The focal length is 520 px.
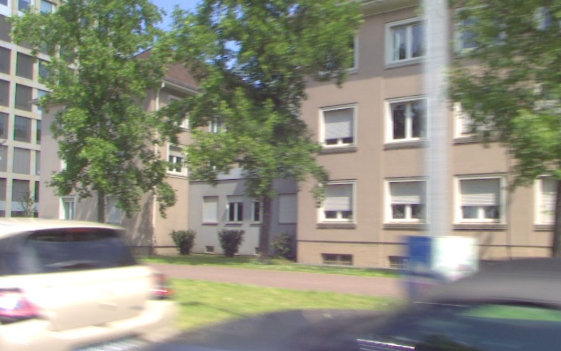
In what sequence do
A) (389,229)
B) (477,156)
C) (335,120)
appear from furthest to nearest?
(335,120) → (389,229) → (477,156)

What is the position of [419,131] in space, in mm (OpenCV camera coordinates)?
(7740, -2368, 28535)

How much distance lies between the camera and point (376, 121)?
80.4 feet

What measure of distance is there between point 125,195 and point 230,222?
730 centimetres

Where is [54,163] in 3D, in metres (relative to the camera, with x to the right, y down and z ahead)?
(-15.48, -0.74, 36.35)

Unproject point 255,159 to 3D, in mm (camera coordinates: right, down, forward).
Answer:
(-943, -583, 20227)

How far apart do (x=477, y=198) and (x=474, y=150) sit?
2006 millimetres

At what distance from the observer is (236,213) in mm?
31293

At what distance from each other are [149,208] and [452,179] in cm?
1751

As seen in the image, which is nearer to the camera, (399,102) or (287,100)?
(287,100)

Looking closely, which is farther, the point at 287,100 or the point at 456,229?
the point at 456,229

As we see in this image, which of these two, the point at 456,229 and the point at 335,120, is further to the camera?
the point at 335,120

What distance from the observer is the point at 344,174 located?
25.2m

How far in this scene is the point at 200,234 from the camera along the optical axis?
32.6m

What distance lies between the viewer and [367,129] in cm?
2476

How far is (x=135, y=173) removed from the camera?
27.1 meters

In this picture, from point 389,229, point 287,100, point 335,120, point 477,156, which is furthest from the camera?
point 335,120

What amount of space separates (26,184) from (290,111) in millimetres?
53684

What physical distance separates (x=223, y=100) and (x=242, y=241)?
13.0 m

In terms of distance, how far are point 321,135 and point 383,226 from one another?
554cm

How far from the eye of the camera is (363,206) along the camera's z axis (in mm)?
24430

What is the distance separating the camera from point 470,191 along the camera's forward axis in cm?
2192

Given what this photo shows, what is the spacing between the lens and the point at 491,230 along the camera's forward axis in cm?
2105
